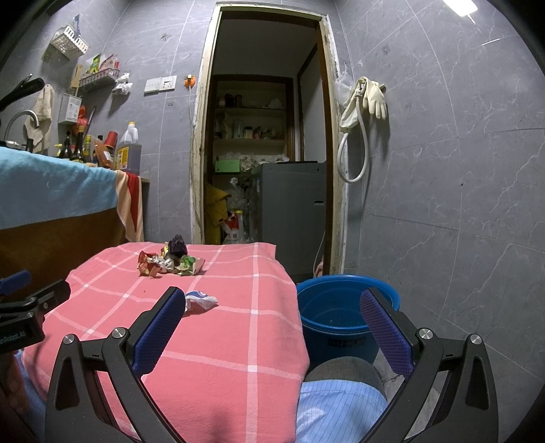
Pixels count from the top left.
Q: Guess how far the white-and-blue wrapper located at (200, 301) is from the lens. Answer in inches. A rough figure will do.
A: ~10 in.
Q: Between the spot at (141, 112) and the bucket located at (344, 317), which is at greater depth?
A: The spot at (141, 112).
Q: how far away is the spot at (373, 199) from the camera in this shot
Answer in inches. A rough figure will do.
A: ~37 in.
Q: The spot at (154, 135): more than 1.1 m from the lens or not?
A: No.
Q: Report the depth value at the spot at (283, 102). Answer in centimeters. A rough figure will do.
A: ~211 cm.
